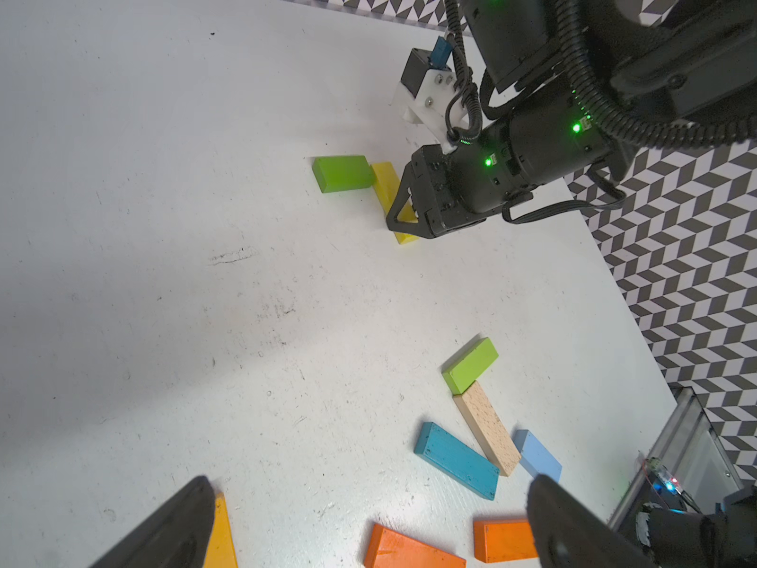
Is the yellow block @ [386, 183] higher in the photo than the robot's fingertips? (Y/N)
Y
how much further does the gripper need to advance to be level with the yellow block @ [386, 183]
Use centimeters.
Around 31 cm
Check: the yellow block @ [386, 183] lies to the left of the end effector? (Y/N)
N
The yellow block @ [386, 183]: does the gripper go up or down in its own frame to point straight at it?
Up
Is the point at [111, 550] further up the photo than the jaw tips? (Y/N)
N
